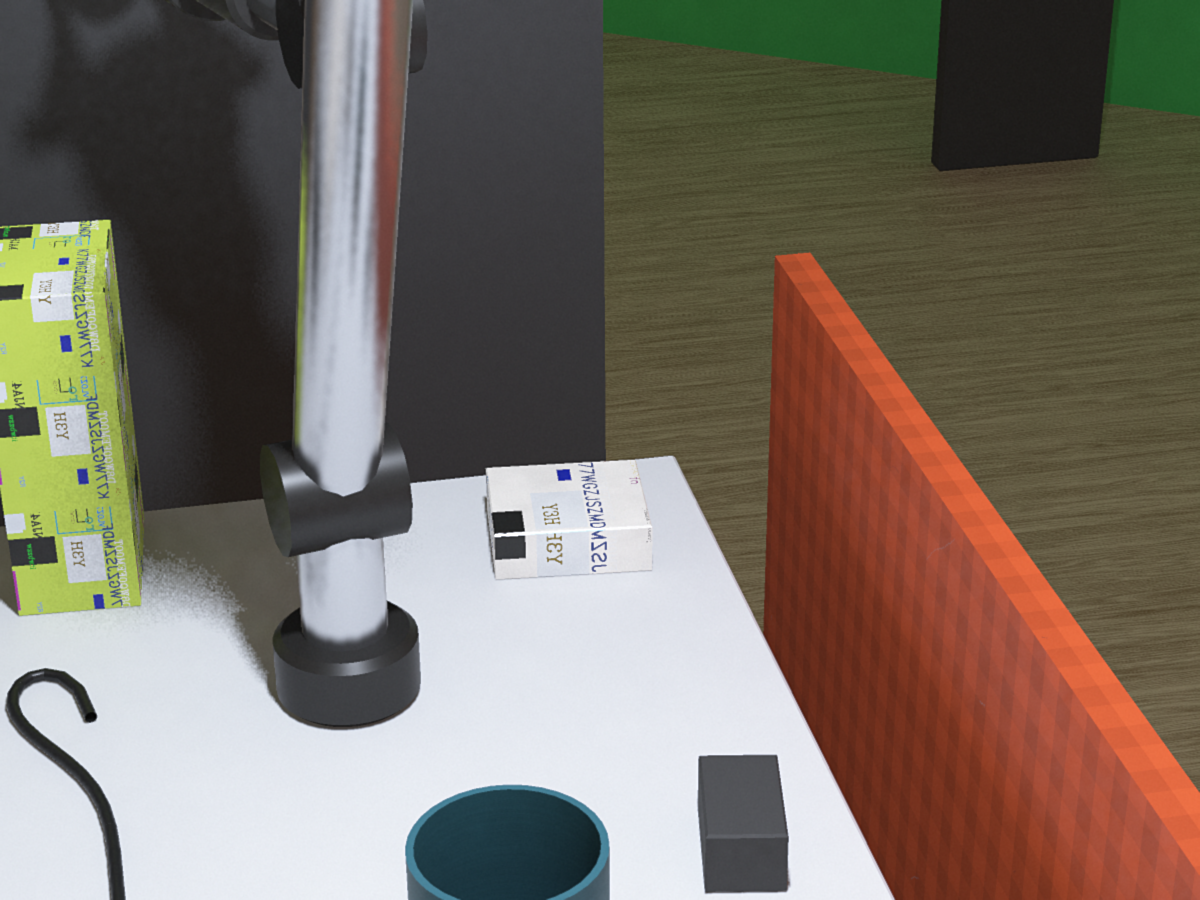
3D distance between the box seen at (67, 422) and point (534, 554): 9.5 in
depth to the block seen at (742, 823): 38.1 in
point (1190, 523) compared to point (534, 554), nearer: Point (534, 554)
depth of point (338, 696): 42.1 in
